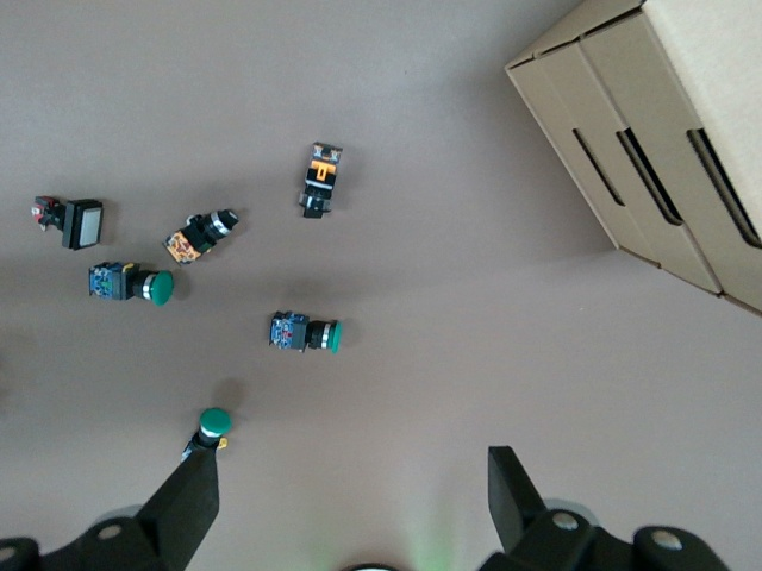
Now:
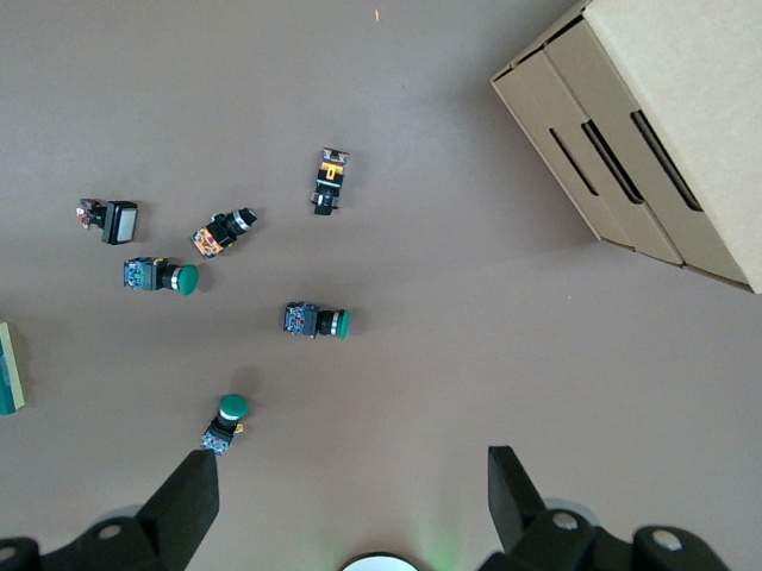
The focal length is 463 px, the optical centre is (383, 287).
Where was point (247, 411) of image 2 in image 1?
[230, 425]
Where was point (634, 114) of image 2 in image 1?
[691, 132]
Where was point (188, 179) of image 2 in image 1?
[159, 175]
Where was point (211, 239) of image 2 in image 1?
[187, 245]
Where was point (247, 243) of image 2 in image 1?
[227, 247]
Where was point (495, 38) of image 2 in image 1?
[513, 18]
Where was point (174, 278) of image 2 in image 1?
[146, 287]
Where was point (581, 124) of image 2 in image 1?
[616, 131]
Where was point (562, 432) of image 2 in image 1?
[566, 446]
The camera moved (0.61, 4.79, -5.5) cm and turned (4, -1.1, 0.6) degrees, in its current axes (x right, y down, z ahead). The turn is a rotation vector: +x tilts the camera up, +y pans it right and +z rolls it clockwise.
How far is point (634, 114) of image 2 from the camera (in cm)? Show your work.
In image 1: (691, 132)
Lens distortion: small
Without the rotation = (691, 132) rotated by (-4, 1.1, -0.6) degrees = (696, 162)
Shift in x = 696 − 634 = 62 px
Pixels from centre = 696 − 383 = 313 px
Depth = (focal length × move right − pixels from centre × move ahead) ÷ shift = (463 × 0.61 − 313 × (-5.5)) ÷ 62 = (282.43 − (-1721.5)) ÷ 62 = 2003.93 ÷ 62 = 32.3 cm
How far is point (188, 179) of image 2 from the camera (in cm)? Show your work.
In image 1: (159, 175)
Lens distortion: small
Without the rotation = (159, 175) rotated by (-4, 1.1, -0.6) degrees = (172, 212)
Shift in y = 212 − 179 = 33 px
Pixels from centre = 212 − 287 = -75 px
Depth = (focal length × move down − pixels from centre × move ahead) ÷ shift = (463 × 4.79 − (-75) × (-5.5)) ÷ 33 = (2217.77 − 412.5) ÷ 33 = 1805.27 ÷ 33 = 54.7 cm
